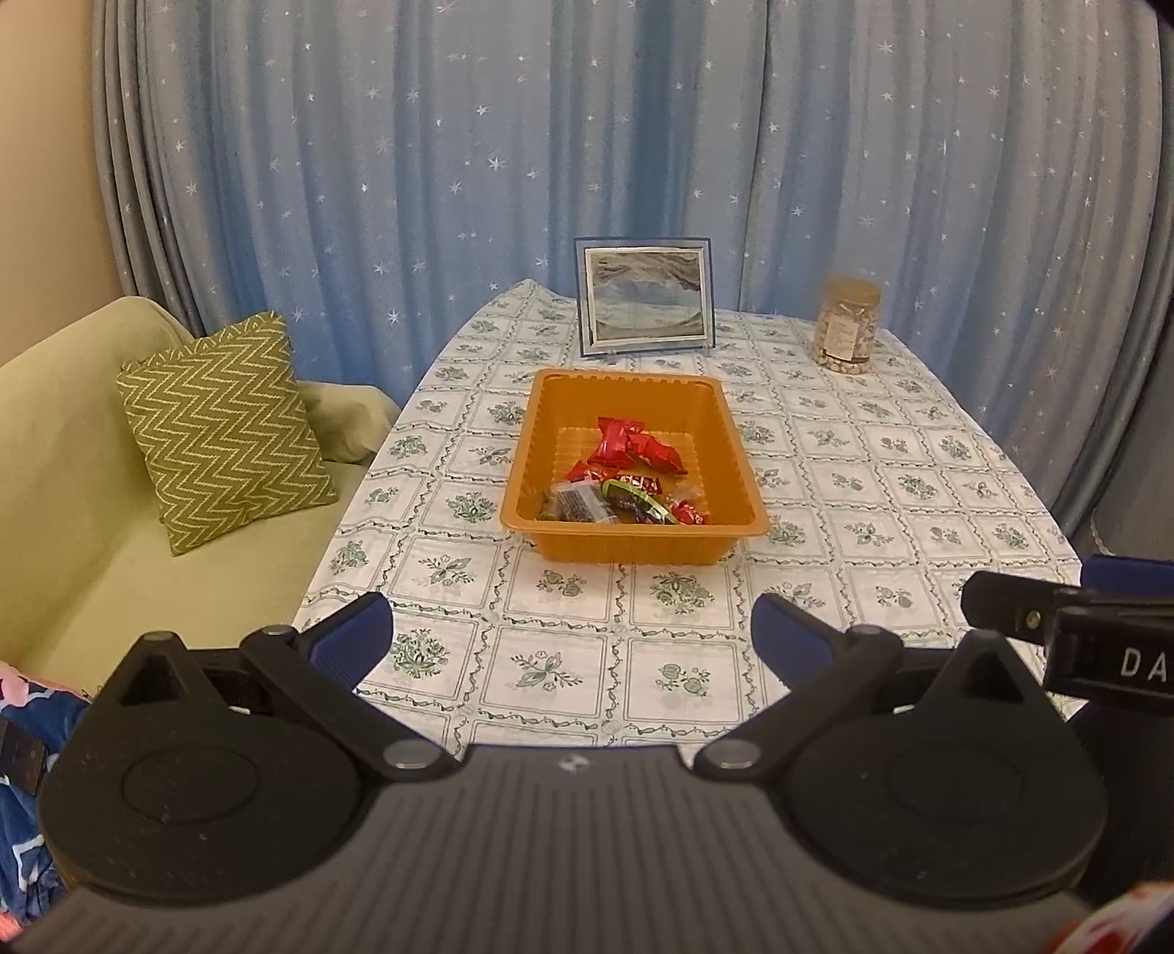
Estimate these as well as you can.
closer to camera (the zigzag cushion vs the gold lid) ... the gold lid
the orange tray span across ... 21.4 centimeters
